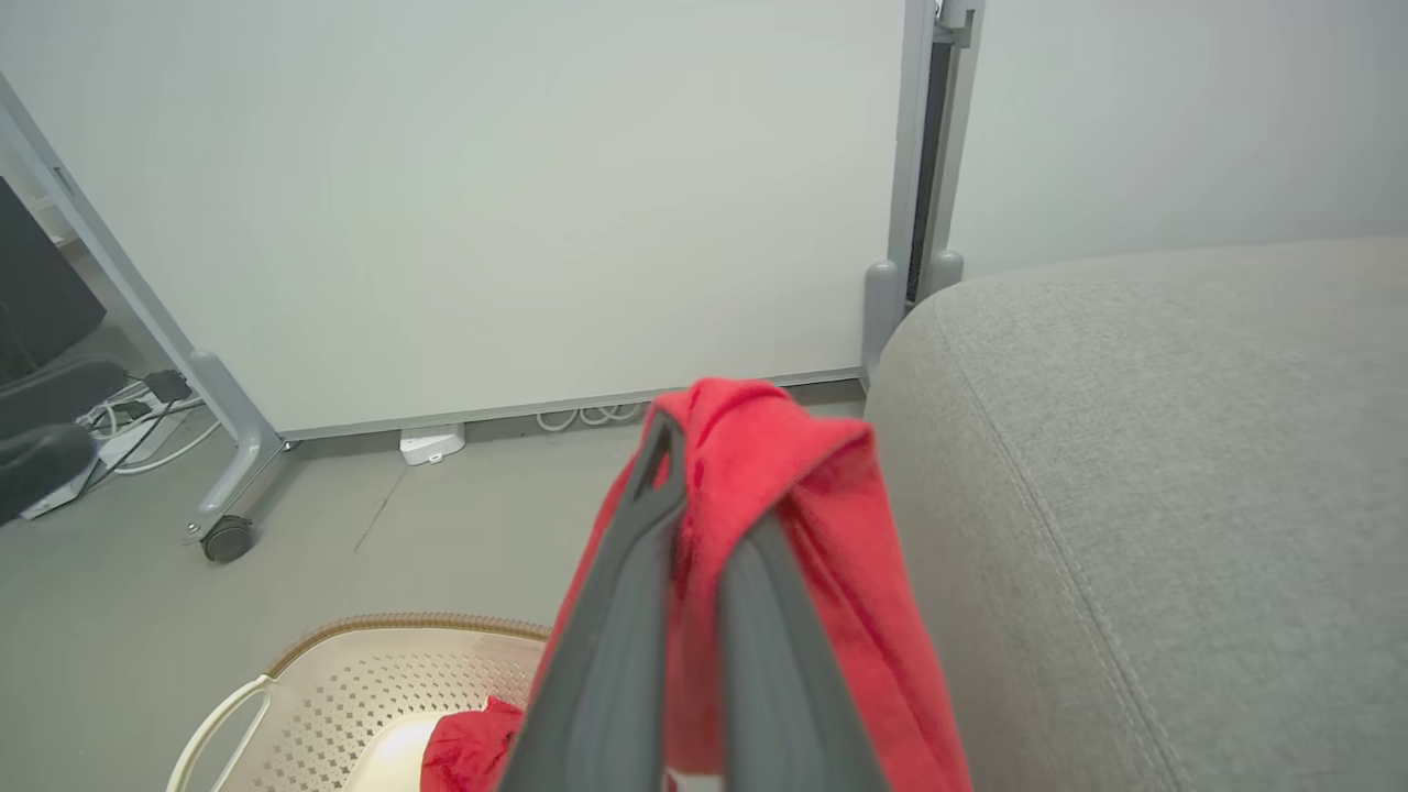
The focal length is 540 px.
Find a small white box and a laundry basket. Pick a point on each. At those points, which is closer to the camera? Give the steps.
Small white box: at (432, 441), depth ≈ 84.2 cm
Laundry basket: at (359, 689), depth ≈ 48.0 cm
Comparison: 48.0 < 84.2
Answer: laundry basket
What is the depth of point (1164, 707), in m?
0.176
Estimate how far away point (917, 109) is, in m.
0.559
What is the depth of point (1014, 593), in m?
0.240
